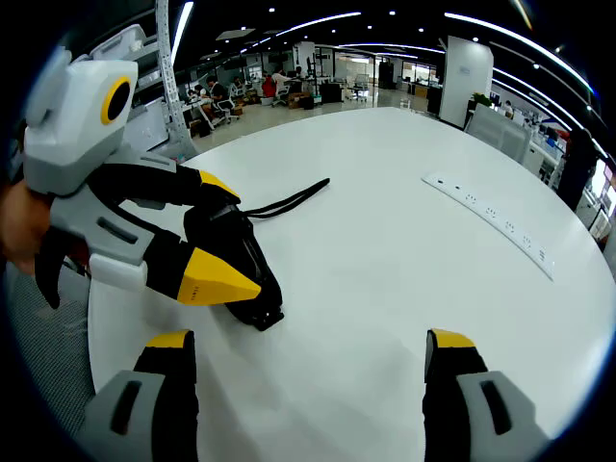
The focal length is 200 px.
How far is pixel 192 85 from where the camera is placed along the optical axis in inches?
133.29

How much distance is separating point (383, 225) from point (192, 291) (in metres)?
0.20

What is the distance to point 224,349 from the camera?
13.5 cm

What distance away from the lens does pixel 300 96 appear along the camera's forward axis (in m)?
3.69

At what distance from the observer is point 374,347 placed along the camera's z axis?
13.1 cm

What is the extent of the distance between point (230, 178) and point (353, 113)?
1.760 feet

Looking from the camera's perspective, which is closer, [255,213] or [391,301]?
[391,301]

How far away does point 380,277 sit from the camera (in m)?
0.17

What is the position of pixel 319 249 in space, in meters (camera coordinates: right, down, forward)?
(0.008, 0.011, 0.200)

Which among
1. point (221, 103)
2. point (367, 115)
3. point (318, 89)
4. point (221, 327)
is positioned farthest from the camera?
point (318, 89)

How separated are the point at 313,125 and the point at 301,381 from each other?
1.839 ft

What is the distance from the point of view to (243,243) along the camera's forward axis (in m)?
0.12

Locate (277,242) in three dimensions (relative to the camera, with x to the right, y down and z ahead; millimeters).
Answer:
(-35, 3, 211)

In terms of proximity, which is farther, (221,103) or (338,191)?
(221,103)

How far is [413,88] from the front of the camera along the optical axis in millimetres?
4022

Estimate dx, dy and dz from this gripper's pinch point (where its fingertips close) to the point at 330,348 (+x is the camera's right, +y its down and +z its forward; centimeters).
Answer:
(1.0, 1.9, 0.9)

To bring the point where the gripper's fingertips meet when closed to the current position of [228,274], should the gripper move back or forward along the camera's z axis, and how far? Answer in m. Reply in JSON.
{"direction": "back", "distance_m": 0.023}

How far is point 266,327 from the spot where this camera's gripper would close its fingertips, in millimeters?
45

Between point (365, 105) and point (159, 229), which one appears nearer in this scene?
point (159, 229)

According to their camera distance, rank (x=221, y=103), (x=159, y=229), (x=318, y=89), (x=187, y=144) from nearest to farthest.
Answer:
(x=159, y=229), (x=187, y=144), (x=221, y=103), (x=318, y=89)

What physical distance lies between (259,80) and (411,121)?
232.37 inches

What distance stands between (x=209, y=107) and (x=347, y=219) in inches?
170.89

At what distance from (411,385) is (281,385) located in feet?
0.31

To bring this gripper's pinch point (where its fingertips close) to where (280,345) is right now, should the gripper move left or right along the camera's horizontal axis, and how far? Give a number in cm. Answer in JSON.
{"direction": "left", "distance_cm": 2.7}

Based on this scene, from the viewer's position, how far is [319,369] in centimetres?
12.4

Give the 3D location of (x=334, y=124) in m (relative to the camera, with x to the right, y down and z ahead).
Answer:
(0.064, -0.315, 0.497)

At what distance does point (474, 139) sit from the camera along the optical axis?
51.1 cm
